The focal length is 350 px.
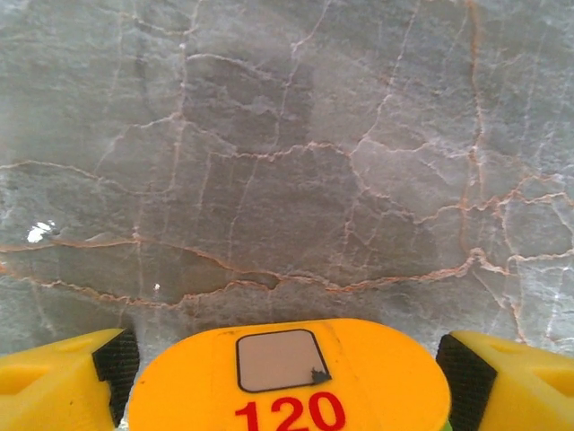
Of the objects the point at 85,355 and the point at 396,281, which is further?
the point at 396,281

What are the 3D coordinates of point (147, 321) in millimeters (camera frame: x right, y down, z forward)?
(-35, 27, 92)

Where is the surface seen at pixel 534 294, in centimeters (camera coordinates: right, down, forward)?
(7.4, 2.3, 10.2)

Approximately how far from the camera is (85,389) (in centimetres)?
7.2

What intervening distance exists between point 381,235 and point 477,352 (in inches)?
1.33

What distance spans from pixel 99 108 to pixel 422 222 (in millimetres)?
82

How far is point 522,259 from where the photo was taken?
0.323 ft

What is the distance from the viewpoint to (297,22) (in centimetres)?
7.6

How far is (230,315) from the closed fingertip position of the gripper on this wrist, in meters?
0.017

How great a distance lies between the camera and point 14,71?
73 millimetres

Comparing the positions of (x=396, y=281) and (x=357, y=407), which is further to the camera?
(x=396, y=281)

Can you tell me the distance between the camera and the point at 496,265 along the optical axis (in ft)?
0.322

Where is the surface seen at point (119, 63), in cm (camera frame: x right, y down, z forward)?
(-3.5, -3.2, 7.4)

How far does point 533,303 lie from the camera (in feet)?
0.339

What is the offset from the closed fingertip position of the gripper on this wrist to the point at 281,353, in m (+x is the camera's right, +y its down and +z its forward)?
(-0.002, -0.006, -0.019)

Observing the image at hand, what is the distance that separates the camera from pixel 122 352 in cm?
8.7

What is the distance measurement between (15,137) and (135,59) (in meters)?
0.032

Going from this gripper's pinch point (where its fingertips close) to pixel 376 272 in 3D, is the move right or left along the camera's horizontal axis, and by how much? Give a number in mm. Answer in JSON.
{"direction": "right", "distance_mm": 24}

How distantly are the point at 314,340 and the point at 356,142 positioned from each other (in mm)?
47

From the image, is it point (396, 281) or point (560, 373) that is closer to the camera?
point (560, 373)

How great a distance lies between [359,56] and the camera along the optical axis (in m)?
0.079

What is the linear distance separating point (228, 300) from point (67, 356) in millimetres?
37

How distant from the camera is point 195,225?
8.6 centimetres

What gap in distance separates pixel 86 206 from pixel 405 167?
0.253 feet
